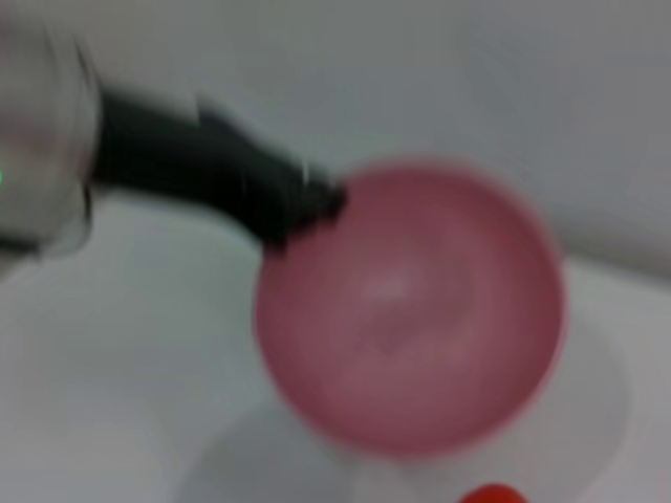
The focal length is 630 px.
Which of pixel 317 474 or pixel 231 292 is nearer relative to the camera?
pixel 317 474

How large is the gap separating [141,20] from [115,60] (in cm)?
8.7

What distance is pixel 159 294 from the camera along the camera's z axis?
0.566 metres

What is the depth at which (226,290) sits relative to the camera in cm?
54.6

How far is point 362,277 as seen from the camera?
0.372 m

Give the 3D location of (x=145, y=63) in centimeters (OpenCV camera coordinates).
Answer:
(-20.2, -19.4, 65.5)

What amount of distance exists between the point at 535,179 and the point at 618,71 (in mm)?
108

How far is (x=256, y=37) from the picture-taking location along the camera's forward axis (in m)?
0.555

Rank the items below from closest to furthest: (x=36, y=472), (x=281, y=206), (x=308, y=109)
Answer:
(x=281, y=206), (x=36, y=472), (x=308, y=109)

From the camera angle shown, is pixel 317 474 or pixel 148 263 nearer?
pixel 317 474

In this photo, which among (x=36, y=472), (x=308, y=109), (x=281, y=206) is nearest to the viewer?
(x=281, y=206)

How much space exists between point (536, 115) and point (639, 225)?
0.347ft

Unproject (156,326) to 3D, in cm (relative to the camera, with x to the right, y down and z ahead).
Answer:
(-15.6, 6.2, 53.5)

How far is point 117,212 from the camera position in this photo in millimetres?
692

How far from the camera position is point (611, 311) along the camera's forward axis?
43.6cm

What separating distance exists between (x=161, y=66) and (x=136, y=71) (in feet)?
0.144

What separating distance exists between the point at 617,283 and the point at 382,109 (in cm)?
22.5

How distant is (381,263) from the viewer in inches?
14.62

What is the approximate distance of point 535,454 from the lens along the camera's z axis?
0.374 m

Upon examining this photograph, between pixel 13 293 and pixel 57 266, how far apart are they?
0.046 metres

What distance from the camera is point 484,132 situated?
0.476 meters

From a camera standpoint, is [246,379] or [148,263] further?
[148,263]

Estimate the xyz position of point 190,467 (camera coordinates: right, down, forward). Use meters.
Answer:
(-0.100, 0.142, 0.421)
